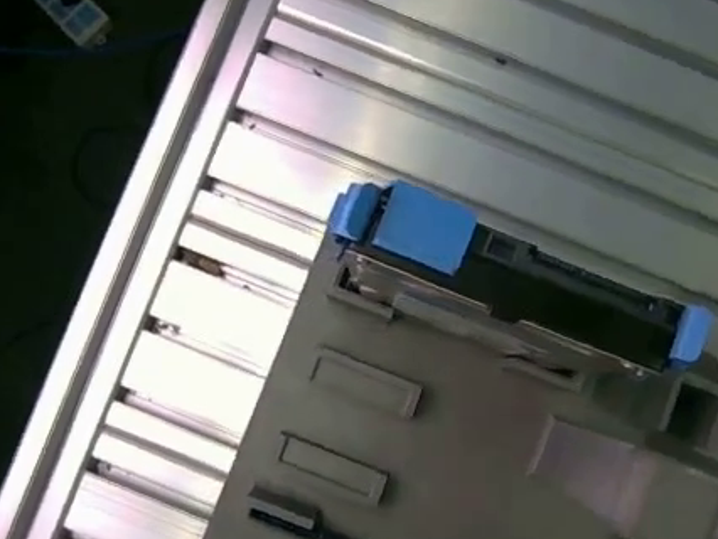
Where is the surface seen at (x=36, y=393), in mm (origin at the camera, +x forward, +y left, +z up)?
(1166, 566, -218)

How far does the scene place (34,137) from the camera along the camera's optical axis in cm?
121.2

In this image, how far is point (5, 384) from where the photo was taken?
1168 mm

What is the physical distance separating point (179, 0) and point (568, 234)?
108.9 centimetres

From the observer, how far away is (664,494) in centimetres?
19.7

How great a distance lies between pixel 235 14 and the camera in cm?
37.6

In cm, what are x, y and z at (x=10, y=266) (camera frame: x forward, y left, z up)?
(118.8, 61.1, 0.3)

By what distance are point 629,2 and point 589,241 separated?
0.13 meters

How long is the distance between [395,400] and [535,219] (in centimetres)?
12.1

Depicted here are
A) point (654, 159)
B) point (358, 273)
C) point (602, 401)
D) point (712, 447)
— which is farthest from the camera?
point (654, 159)

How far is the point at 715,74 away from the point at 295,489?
1.034 ft

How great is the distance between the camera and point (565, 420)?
0.33 meters

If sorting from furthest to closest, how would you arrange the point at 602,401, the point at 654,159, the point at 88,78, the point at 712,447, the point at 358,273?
1. the point at 88,78
2. the point at 654,159
3. the point at 602,401
4. the point at 712,447
5. the point at 358,273

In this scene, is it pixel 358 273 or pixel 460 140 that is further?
pixel 460 140

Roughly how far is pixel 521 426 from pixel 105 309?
225mm

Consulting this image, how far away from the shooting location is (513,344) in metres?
0.26

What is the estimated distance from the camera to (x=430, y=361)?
33.7cm

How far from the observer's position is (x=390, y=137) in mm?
363

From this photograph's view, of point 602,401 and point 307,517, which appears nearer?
point 307,517

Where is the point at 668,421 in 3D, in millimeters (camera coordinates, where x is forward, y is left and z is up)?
(297, -142, -70)

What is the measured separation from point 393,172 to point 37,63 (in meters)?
1.09

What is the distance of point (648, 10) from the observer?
0.37 meters

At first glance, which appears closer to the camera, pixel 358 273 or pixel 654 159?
pixel 358 273
